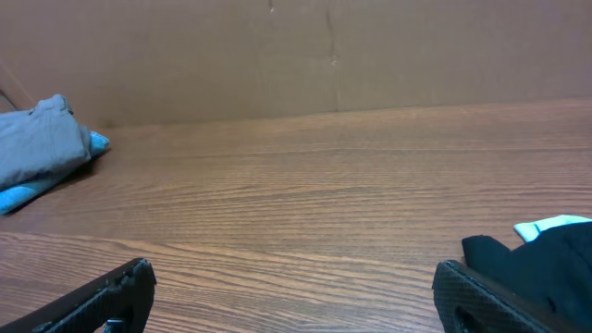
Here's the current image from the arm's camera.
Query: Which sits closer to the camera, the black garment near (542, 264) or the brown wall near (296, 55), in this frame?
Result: black garment
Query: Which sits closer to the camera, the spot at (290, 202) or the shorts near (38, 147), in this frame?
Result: spot at (290, 202)
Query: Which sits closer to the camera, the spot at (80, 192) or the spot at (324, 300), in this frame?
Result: spot at (324, 300)
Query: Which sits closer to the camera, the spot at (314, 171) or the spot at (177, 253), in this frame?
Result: spot at (177, 253)
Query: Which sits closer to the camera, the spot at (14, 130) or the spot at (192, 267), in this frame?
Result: spot at (192, 267)
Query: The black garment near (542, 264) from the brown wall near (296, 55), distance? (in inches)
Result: 19.2
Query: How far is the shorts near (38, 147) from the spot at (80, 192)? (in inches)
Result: 4.6
